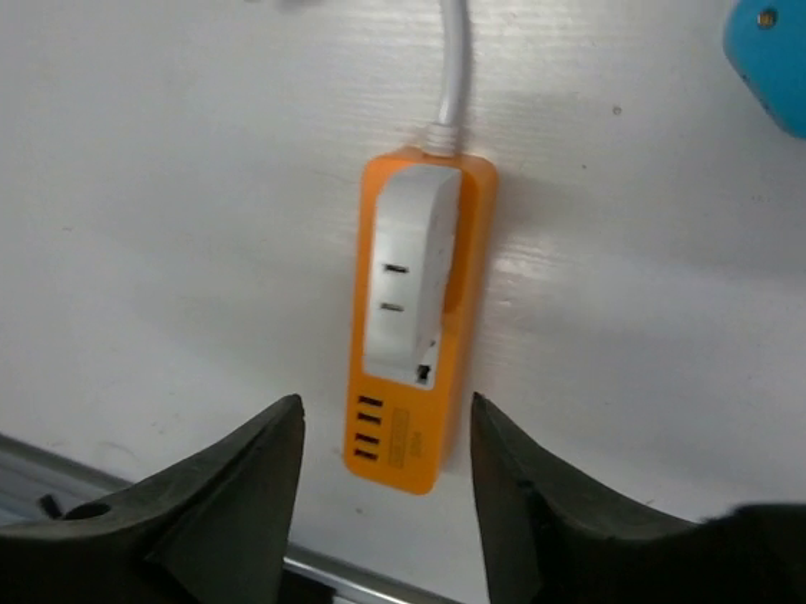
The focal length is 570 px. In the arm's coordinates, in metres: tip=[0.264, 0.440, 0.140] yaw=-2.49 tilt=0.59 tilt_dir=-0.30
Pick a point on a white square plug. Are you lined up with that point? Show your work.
White square plug: at (408, 273)
Where the gripper would land: (495, 281)
Error right in the picture ≈ -0.008 m
Error up in the picture ≈ 0.027 m
Picture right, in the arm's axes = (cos(yaw), sin(yaw)) = (cos(-2.49), sin(-2.49)) = (-0.795, -0.606)
Picture up, in the arm's axes = (-sin(yaw), cos(yaw)) = (0.606, -0.795)
Move = error right * picture right + error up * picture up = -0.008 * (-0.795, -0.606) + 0.027 * (0.606, -0.795) = (0.023, -0.017) m
Goal = tip + move = (0.264, 0.440) + (0.023, -0.017) = (0.287, 0.423) m
Distance to move = sqrt(0.023^2 + (-0.017)^2) = 0.029 m
Lined up (within 0.02 m)? 0.029 >= 0.02, so no
